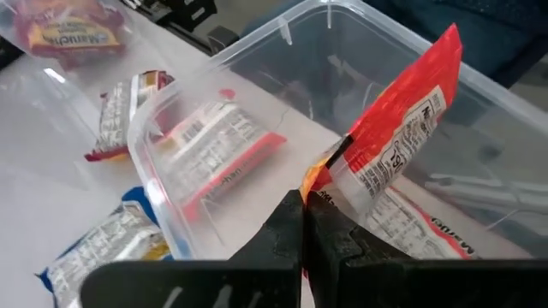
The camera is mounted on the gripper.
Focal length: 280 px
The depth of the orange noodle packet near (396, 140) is 12.0cm.
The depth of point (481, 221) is 25.2cm.
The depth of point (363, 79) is 23.6cm.
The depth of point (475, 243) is 24.8cm.
